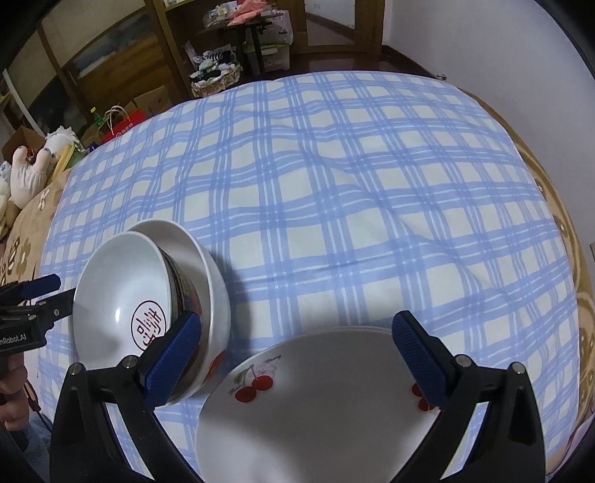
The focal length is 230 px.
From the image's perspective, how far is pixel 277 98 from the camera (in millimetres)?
286

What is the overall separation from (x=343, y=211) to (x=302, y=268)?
0.190 ft

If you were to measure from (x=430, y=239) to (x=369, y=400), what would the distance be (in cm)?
13.5

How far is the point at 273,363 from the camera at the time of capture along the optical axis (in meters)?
0.128

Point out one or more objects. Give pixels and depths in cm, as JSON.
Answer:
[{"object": "stacked bowls", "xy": [149, 301], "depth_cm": 14.2}, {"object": "cherry plate", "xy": [316, 405], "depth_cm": 13.0}]

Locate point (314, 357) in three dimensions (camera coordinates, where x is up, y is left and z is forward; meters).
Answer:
(-0.070, -0.011, 0.130)

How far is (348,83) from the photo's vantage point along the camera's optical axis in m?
0.284

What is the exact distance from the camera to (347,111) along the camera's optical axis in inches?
10.08

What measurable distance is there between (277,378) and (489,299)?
0.579ft

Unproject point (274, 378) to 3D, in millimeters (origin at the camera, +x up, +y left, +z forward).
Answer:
(-86, 14, 131)

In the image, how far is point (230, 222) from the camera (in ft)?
0.651

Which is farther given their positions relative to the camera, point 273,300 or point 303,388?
point 273,300

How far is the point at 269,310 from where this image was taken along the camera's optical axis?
167 millimetres

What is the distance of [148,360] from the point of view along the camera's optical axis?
6.3 centimetres

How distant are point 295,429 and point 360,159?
250 mm

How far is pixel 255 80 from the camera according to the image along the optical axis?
105.5cm

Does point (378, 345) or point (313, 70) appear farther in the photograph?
point (313, 70)

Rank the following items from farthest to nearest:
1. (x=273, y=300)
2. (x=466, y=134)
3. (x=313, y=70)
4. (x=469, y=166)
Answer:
(x=313, y=70) → (x=466, y=134) → (x=469, y=166) → (x=273, y=300)
